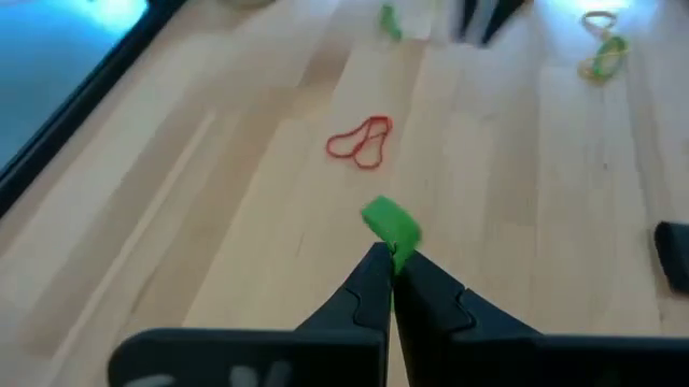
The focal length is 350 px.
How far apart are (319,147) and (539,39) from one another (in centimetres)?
32.8

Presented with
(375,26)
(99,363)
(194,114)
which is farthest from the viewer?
(375,26)

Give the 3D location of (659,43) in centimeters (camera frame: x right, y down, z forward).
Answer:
(39.3, -19.4, 43.5)

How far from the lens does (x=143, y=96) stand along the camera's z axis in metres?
0.441

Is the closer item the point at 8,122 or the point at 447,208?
the point at 447,208

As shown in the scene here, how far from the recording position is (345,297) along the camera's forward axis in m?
0.069

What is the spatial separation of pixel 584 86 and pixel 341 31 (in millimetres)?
312

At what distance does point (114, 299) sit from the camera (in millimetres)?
310

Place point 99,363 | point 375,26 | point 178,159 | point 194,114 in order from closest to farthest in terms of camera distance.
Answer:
point 99,363 → point 178,159 → point 194,114 → point 375,26

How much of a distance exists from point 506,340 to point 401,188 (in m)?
0.314

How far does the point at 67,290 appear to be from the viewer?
1.038 feet

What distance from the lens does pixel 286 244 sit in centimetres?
32.8

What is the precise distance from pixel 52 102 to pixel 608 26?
0.720 m

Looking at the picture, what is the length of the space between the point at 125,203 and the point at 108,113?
0.146 metres

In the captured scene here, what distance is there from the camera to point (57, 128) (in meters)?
0.402

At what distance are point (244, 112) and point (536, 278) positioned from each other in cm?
35.3

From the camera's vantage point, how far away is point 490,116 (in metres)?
0.390

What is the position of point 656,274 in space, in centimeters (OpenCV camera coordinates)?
(26.2, 6.6, 29.3)

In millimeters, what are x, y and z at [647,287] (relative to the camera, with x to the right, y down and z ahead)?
(251, 76, 288)

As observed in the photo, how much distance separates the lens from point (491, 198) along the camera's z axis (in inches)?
13.36

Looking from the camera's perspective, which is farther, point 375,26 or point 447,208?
point 375,26

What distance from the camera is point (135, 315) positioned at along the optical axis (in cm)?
30.2

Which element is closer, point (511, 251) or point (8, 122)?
point (511, 251)
